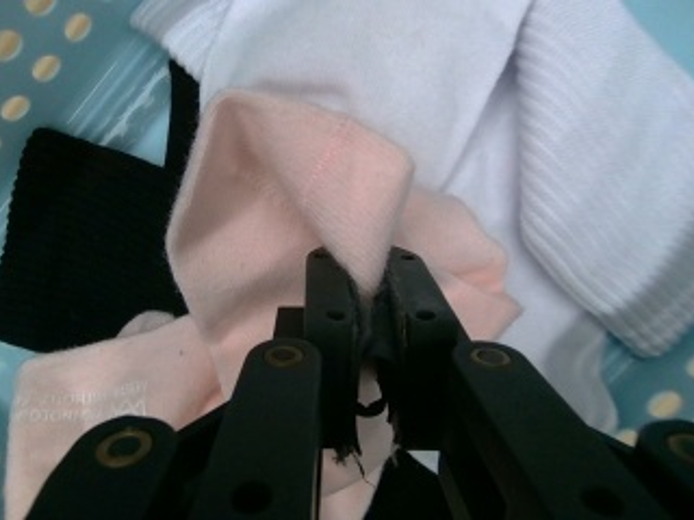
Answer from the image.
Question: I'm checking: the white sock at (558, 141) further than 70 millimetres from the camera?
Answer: yes

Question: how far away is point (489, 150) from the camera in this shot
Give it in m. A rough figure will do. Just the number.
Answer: 0.14

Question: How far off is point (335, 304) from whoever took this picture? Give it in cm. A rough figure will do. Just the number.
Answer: 9

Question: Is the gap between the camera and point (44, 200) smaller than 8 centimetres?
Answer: no

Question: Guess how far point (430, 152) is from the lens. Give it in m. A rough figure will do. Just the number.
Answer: 0.13

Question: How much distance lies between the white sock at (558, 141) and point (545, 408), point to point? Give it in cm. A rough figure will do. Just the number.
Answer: 9

